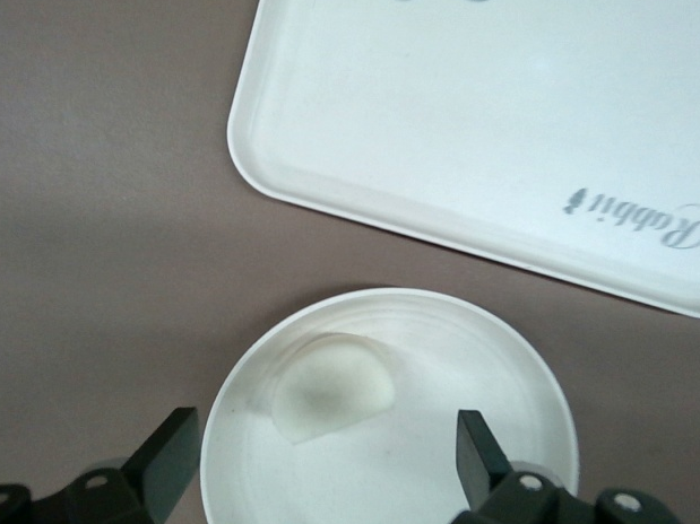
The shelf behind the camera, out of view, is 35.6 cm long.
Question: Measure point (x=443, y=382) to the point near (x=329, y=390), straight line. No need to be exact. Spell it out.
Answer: sixty-three millimetres

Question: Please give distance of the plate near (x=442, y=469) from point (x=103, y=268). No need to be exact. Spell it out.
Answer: two hundred twenty millimetres

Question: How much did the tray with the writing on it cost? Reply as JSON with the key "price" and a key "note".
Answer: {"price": null, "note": "The photo doesn't show what the tray cost, so I can't tell."}

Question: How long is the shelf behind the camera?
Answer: 35.6 cm

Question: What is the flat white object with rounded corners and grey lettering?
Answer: It looks like a white rectangular serving tray.

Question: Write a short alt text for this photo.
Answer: A robot gripper over a round white plate holding a pale, rounded item, with a white rectangular tray nearby on a brownish surface.

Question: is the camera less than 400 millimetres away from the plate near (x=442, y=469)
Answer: yes

